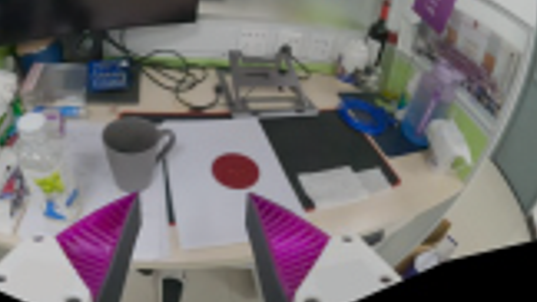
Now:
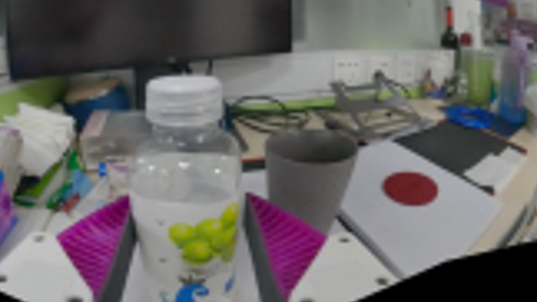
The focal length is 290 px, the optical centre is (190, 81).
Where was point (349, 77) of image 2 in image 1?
[254, 46]
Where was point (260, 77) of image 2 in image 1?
[171, 37]
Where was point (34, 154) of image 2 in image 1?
out of view
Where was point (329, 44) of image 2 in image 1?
[242, 15]
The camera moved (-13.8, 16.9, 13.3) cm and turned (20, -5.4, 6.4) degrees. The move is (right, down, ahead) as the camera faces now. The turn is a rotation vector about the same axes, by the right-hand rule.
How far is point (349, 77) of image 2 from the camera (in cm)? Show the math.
In image 1: (254, 46)
Lens distortion: too large to triangulate
Depth ≈ 66.3 cm
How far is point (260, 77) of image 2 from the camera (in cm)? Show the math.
In image 1: (171, 37)
Lens distortion: small
With the camera's turn undone = (171, 37) rotated by (-20, 5.4, -6.4) degrees = (199, 140)
Shift in y = 140 − 77 = 63 px
Pixels from centre = 140 − 81 = 59 px
Depth = (focal length × move down − pixels from centre × move ahead) / shift = (290 × 16.9 − 59 × 13.3) / 63 = (4901 − 784.7) / 63 = 4116.3 / 63 = 65.3 cm
